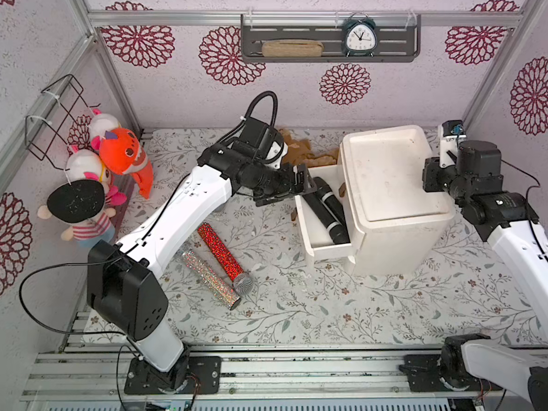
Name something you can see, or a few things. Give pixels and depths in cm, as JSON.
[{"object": "rainbow rhinestone microphone", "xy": [213, 282], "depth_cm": 85.6}, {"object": "tan pouch on shelf", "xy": [269, 48], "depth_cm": 90.4}, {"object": "green alarm clock on shelf", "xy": [360, 35], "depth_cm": 91.8}, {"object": "pink white plush doll", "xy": [90, 164], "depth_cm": 87.0}, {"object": "aluminium base rail", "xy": [251, 377], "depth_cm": 76.4}, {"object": "black haired doll plush", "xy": [81, 203], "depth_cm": 78.3}]
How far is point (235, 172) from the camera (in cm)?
56.1
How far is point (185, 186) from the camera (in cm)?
52.9
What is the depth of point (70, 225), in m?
0.796
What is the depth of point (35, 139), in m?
0.729
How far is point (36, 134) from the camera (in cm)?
73.1
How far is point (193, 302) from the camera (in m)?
0.860
